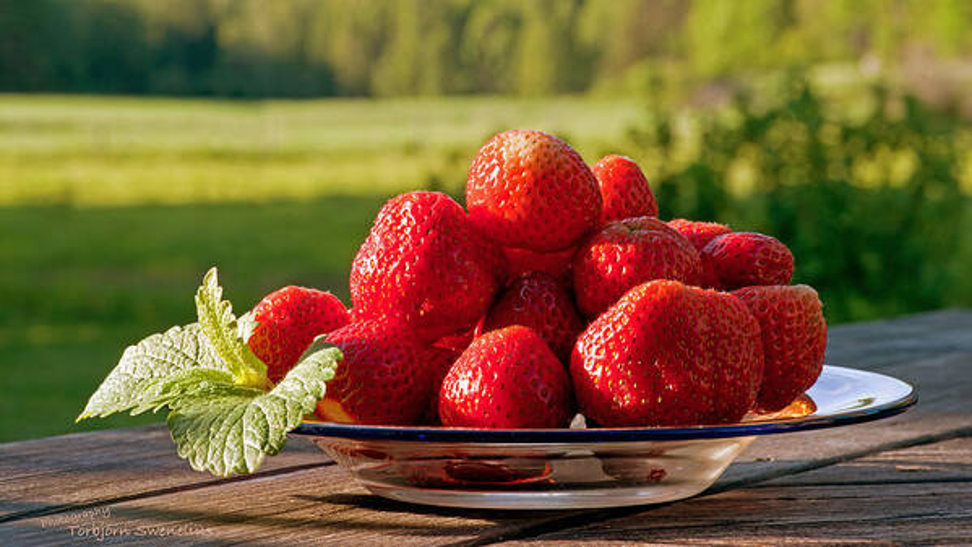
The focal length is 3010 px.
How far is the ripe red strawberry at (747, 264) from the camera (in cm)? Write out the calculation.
Endpoints: (703, 263), (792, 254)
Actual span ≈ 2.6 cm
Apparent span = √((792 − 703)² + (263 − 254)²) = 89 px
Distance from the camera = focal length × actual span ÷ apparent span = 3010 × 2.6 ÷ 89 = 87.9 cm
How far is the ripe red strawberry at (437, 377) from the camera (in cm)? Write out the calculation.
Endpoints: (448, 348), (427, 424)
Actual span ≈ 2.2 cm
Apparent span = √((448 − 427)² + (424 − 348)²) = 79 px
Distance from the camera = focal length × actual span ÷ apparent span = 3010 × 2.2 ÷ 79 = 83.8 cm
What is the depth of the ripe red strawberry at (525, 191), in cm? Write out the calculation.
Endpoints: (465, 192), (601, 193)
Actual span ≈ 3.9 cm
Apparent span = √((601 − 465)² + (193 − 192)²) = 136 px
Distance from the camera = focal length × actual span ÷ apparent span = 3010 × 3.9 ÷ 136 = 86.3 cm
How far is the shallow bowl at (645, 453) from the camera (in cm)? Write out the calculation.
Endpoints: (333, 461), (918, 398)
Actual span ≈ 16.0 cm
Apparent span = √((918 − 333)² + (461 − 398)²) = 588 px
Distance from the camera = focal length × actual span ÷ apparent span = 3010 × 16.0 ÷ 588 = 81.9 cm
